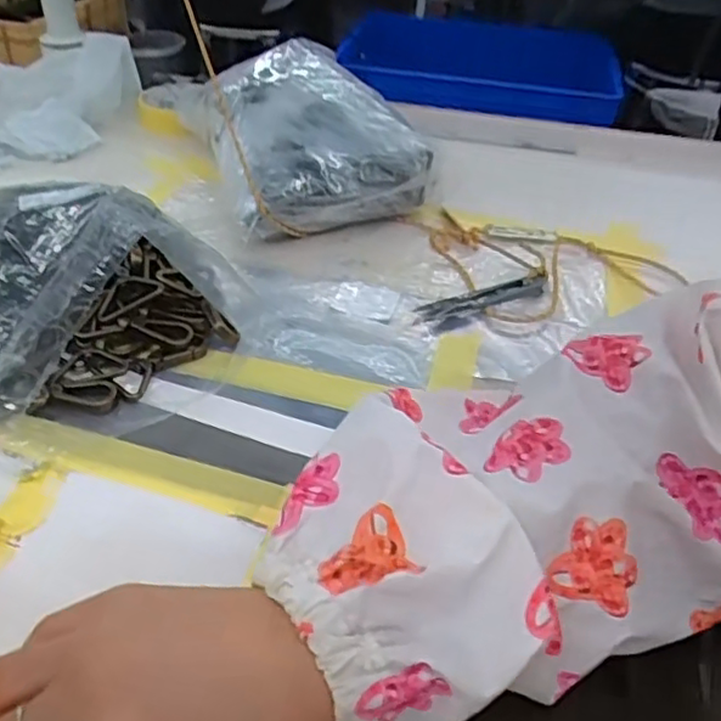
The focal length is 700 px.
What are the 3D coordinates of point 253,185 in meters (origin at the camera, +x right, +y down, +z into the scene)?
(-0.075, -0.122, 0.484)

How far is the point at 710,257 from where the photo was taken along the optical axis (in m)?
0.77

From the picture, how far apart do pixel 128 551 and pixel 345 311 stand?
0.21 metres

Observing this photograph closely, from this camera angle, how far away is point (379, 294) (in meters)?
0.47

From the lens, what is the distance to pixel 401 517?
0.23 metres

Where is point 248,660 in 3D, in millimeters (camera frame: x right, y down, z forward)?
(-33, 88, 201)

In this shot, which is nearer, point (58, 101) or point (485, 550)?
point (485, 550)

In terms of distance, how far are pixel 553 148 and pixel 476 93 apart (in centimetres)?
161.3

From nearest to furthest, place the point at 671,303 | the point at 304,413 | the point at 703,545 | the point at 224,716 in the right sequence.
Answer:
the point at 224,716 → the point at 703,545 → the point at 671,303 → the point at 304,413

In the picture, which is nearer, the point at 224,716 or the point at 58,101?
the point at 224,716

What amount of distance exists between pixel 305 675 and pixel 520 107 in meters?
2.34

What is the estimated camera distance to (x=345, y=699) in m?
0.20

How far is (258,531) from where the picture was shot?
0.31 metres

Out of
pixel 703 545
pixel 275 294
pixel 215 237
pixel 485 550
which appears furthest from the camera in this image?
pixel 215 237

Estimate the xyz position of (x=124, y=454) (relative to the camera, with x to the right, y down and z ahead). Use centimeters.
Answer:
(-11.6, 4.6, 33.9)

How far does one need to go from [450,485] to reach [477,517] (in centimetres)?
1.3

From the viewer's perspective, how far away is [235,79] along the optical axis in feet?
1.82

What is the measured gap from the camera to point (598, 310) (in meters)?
0.49

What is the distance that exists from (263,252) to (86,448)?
20.4 cm

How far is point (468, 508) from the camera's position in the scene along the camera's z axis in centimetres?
23.0

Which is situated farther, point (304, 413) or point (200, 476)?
point (304, 413)

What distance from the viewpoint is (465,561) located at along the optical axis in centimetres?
22.0

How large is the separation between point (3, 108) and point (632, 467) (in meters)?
0.64
